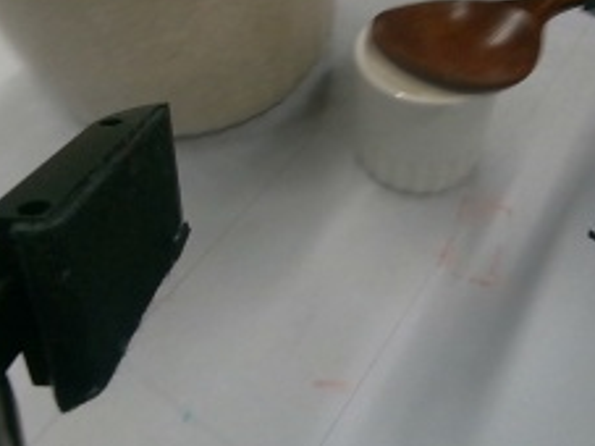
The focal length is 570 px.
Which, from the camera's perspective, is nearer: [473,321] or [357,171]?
[473,321]

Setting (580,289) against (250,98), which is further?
(250,98)

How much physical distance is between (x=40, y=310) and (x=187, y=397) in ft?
0.558

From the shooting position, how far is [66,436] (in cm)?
23.3

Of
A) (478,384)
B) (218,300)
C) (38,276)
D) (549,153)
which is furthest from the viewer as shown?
(549,153)

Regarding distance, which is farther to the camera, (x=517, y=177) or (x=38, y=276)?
(x=517, y=177)

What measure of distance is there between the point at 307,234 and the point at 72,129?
0.147m

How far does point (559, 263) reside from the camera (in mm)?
251

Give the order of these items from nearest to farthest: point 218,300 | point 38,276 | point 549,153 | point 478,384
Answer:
point 38,276 → point 478,384 → point 218,300 → point 549,153

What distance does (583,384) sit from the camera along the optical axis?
222 mm

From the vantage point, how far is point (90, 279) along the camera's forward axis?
0.080 meters

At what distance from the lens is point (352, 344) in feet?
0.791

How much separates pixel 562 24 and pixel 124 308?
1.116ft

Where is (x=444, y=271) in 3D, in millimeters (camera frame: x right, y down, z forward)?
(67, 22, 255)

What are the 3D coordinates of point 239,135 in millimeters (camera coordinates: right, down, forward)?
(-30, -47, 308)

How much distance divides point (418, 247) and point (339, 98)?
102 mm

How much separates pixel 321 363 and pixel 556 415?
0.095 metres

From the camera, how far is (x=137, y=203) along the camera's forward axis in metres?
0.092

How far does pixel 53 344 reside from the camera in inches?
3.12

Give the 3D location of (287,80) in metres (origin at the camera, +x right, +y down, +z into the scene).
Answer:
(-0.005, -0.072, 0.285)

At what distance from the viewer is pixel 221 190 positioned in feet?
0.950

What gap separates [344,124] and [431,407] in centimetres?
15.3

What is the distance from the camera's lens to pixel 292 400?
232mm
